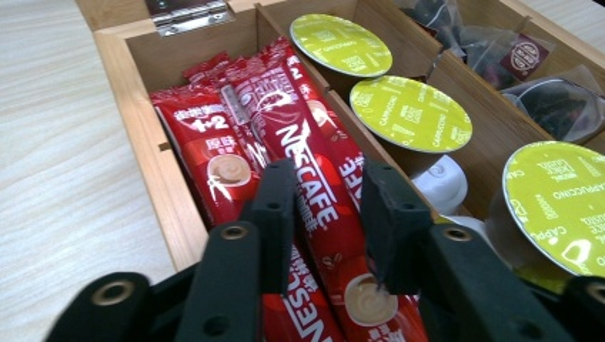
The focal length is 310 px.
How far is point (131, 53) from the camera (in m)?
0.146
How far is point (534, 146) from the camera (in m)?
0.115
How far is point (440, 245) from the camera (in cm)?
6.2
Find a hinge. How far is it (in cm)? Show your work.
Position in the image: (179, 16)
Opposite edges: (151, 18), (231, 18)
Size in the image = 231 - 151 = 80 px
Physical size ≈ 3.9 cm
Distance from the camera = focal length * physical size / size in the image = 310 * 3.9 / 80 = 15.1 cm
